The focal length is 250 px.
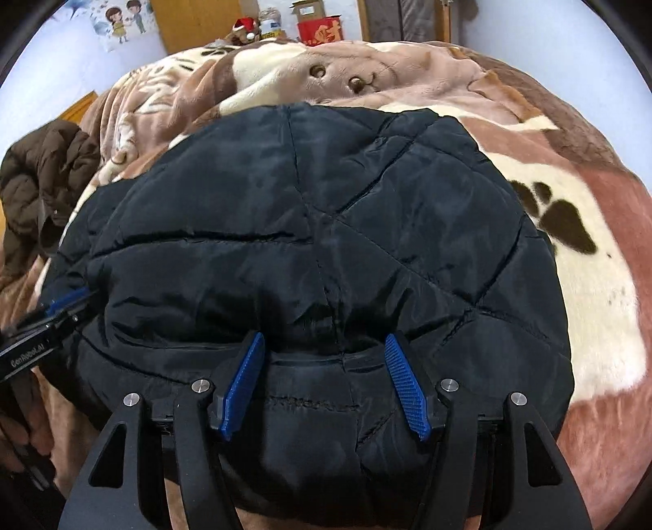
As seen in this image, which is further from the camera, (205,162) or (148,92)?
(148,92)

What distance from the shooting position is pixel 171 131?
0.427 meters

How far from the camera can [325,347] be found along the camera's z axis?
116 mm

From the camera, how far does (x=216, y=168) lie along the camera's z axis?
136 mm

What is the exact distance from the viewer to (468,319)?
104 mm

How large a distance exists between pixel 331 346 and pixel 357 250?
0.154 feet

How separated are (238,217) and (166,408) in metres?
0.098

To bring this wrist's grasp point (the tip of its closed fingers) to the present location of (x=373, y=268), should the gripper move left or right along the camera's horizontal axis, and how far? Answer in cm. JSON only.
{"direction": "right", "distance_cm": 2.2}

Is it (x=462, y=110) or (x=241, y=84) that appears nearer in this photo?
(x=462, y=110)

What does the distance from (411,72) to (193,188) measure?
45.8 cm

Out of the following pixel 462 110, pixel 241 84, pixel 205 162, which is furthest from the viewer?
pixel 241 84

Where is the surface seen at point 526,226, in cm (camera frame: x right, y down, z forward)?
(11.9, -2.8, 11.0)

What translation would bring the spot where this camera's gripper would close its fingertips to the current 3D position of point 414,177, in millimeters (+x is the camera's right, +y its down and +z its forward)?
(50, -91, 0)

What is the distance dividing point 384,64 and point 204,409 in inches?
20.86

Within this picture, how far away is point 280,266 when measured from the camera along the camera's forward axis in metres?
0.118

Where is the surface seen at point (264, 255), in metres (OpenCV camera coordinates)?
(-0.029, -0.009, 0.120)

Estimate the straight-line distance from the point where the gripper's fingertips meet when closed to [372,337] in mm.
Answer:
27

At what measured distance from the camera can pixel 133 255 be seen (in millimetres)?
125

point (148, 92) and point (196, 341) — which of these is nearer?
point (196, 341)

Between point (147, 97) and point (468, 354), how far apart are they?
74.5 centimetres

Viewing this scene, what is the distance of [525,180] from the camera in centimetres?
19.3

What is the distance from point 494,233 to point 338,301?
3.56 inches

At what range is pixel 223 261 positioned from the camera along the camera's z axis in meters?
0.119

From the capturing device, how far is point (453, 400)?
6.2 cm

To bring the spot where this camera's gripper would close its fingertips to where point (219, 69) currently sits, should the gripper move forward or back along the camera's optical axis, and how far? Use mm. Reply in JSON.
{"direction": "forward", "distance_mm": 226}

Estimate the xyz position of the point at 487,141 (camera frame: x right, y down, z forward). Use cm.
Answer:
(20.7, -16.8, 23.6)

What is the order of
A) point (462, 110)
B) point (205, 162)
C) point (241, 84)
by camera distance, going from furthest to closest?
point (241, 84)
point (462, 110)
point (205, 162)
